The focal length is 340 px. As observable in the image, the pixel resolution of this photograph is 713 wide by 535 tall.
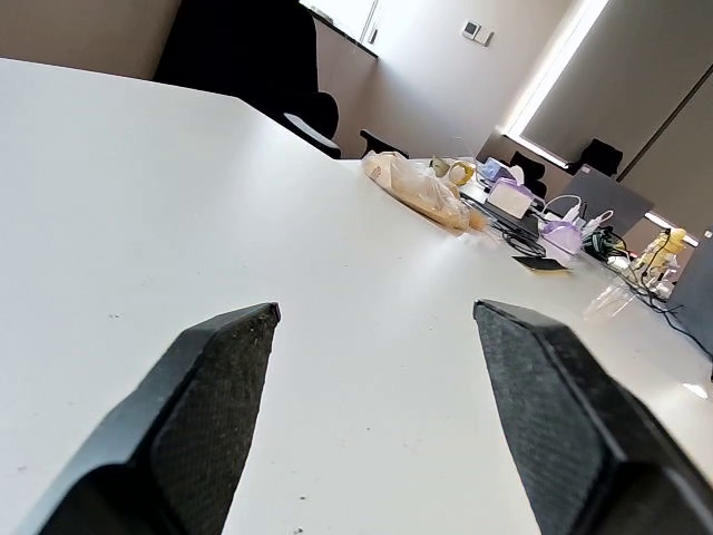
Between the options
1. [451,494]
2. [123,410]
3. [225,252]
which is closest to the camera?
[123,410]

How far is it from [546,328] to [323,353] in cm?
15.3

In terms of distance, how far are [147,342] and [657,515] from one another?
0.604 feet

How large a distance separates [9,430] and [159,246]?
0.422 ft

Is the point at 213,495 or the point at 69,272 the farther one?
the point at 69,272

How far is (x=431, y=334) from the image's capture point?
0.28 m

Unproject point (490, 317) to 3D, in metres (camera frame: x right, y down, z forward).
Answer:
(0.032, 0.007, 0.089)

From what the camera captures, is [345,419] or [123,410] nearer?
[123,410]

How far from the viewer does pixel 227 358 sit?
0.07 metres

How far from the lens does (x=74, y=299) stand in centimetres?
16.1

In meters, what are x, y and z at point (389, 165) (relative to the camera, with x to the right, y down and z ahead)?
(0.034, -0.201, 0.547)

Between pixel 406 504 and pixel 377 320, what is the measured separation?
12.7 cm

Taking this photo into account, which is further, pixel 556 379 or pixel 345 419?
pixel 345 419

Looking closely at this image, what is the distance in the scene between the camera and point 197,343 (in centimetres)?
6.6

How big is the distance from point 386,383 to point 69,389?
14.9cm

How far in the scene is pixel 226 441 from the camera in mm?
70

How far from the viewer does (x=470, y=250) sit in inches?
20.27

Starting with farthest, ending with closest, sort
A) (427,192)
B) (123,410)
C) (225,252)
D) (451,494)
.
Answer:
(427,192), (225,252), (451,494), (123,410)

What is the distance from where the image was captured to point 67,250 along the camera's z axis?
181mm

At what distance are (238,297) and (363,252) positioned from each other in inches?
6.04

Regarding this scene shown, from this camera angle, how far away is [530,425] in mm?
68

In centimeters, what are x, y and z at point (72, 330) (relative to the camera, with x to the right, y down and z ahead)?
(-12.9, 1.8, 14.8)

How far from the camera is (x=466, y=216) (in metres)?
0.58
